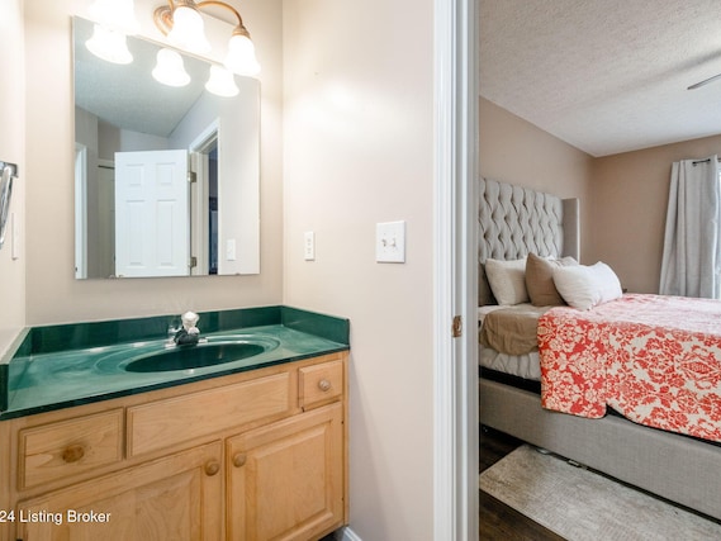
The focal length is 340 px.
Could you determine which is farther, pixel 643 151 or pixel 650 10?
pixel 643 151

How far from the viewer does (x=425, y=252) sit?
0.98m

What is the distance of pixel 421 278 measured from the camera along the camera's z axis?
100 centimetres

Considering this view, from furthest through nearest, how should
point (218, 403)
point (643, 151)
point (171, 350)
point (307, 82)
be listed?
point (643, 151)
point (307, 82)
point (171, 350)
point (218, 403)

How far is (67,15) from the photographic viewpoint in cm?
120

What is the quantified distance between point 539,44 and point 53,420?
295 centimetres

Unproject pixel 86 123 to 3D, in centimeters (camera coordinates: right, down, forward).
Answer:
(-97, -53, 125)

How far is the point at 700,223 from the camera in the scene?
144 inches

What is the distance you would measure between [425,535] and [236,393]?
2.31 feet

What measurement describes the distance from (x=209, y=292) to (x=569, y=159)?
14.0ft

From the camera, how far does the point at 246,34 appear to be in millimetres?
1381

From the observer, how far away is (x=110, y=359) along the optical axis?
1.14 m

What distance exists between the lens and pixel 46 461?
31.3 inches

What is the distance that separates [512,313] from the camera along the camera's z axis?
208cm

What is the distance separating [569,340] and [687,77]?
8.05 feet

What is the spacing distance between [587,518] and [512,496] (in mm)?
303

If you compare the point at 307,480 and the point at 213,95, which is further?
the point at 213,95

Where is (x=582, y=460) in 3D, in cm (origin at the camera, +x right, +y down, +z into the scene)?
(118, 100, 175)

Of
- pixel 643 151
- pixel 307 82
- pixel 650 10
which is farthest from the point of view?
pixel 643 151

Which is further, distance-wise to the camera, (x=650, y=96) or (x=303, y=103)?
(x=650, y=96)

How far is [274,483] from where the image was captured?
1.12 m

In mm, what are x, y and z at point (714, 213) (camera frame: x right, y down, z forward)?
(3883, -626, 3559)

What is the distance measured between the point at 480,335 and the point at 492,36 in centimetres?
192
